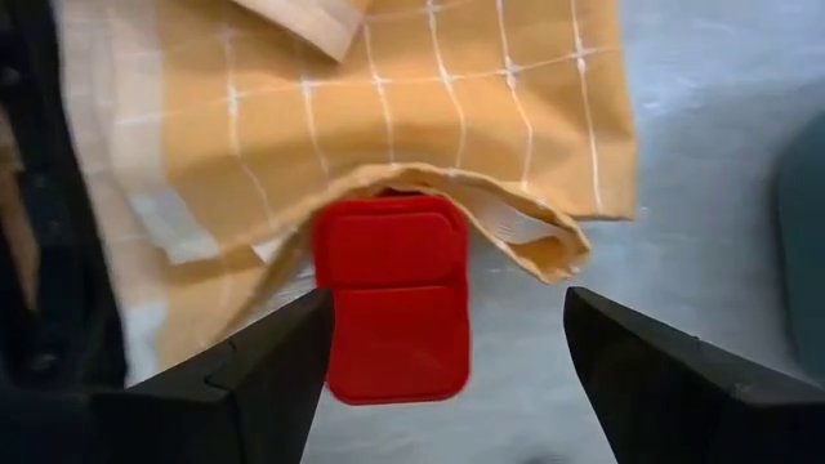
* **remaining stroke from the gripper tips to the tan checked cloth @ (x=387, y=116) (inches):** 3.5
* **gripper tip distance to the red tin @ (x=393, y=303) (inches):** 0.8
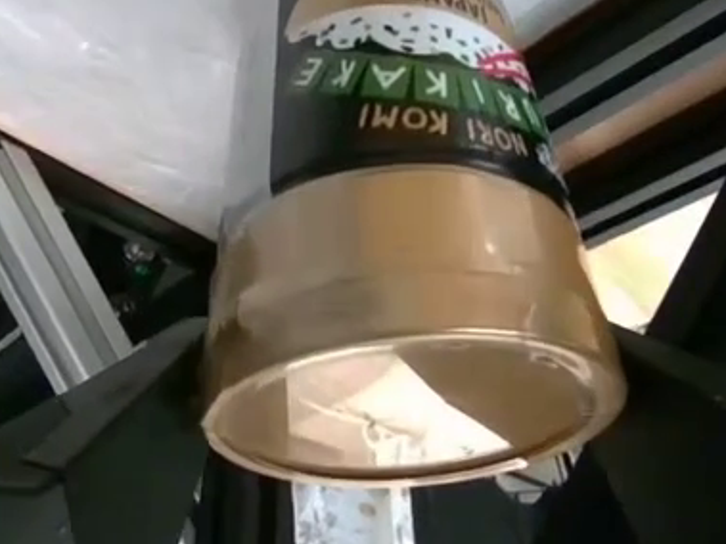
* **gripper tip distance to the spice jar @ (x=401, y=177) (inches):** 1.5
